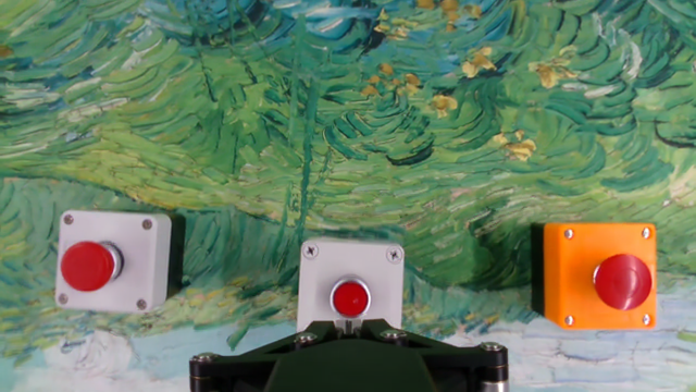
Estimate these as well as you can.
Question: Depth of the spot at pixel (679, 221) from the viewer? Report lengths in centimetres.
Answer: Estimated at 43 centimetres.

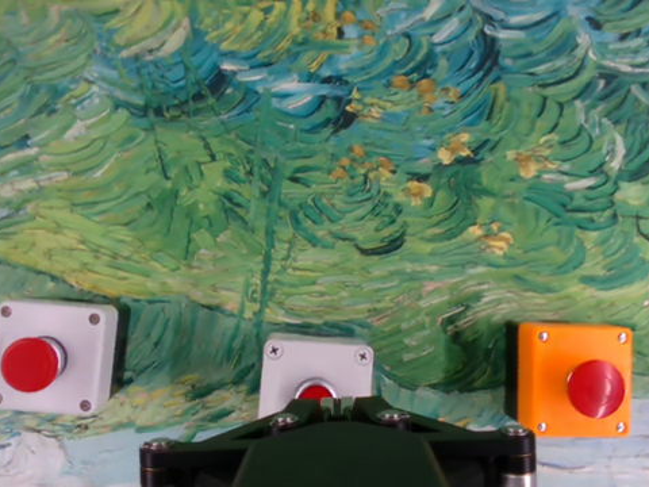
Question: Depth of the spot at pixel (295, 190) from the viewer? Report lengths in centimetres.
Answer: Estimated at 49 centimetres.

